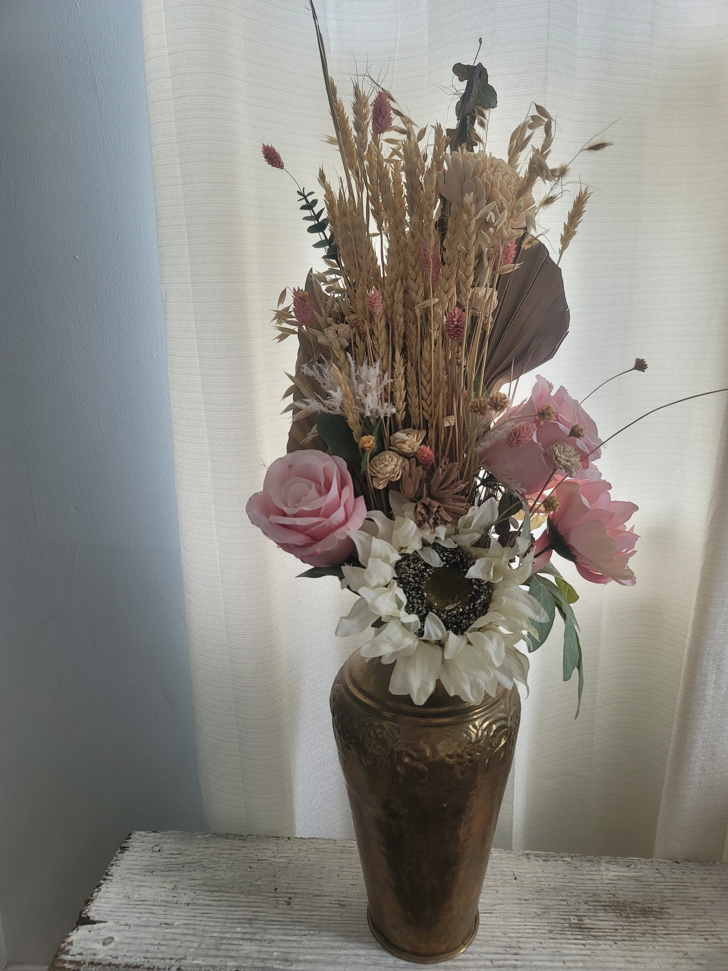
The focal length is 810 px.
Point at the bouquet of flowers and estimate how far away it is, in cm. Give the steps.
Location: (442, 398)
Edges: (456, 68), (466, 699)
Size in the image = sqrt((466 - 456)**2 + (699 - 68)**2) = 631 px
Physical size ~ 50.9 cm
Distance = focal length * physical size / size in the image = 810 * 50.9 / 631 = 65.3 cm
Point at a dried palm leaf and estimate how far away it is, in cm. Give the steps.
Location: (526, 318)
Edges: (497, 387), (545, 248)
Size in the image = sqrt((545 - 497)**2 + (387 - 248)**2) = 147 px
Physical size ~ 13.0 cm
Distance = focal length * physical size / size in the image = 810 * 13.0 / 147 = 71.6 cm
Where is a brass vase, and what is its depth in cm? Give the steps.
Location: (421, 805)
Edges: (389, 665), (433, 962)
Size in the image = sqrt((433 - 389)**2 + (962 - 665)**2) = 300 px
Physical size ~ 26.5 cm
Distance = focal length * physical size / size in the image = 810 * 26.5 / 300 = 71.5 cm
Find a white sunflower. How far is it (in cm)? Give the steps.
Location: (441, 603)
Edges: (365, 521), (522, 683)
Size in the image = sqrt((522 - 365)**2 + (683 - 521)**2) = 226 px
Physical size ~ 17.8 cm
Distance = focal length * physical size / size in the image = 810 * 17.8 / 226 = 63.8 cm
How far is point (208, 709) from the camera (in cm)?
93.4
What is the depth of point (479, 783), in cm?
70.8
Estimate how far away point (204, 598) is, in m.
0.904
